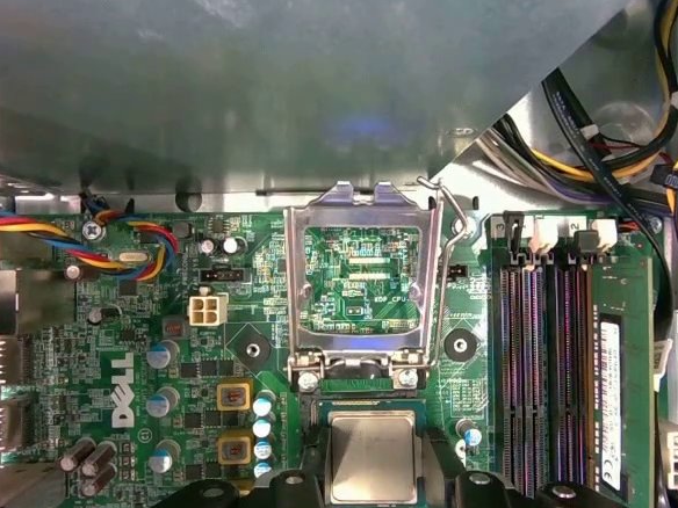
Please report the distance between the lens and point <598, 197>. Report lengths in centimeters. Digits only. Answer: 16.3
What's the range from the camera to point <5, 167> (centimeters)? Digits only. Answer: 13.0
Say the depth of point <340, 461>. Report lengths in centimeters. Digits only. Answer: 15.5
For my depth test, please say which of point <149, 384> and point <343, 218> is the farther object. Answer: point <149, 384>
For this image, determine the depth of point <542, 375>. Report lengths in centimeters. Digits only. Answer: 16.4
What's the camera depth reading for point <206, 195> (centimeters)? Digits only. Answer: 17.4
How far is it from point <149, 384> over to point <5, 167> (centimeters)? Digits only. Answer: 8.3
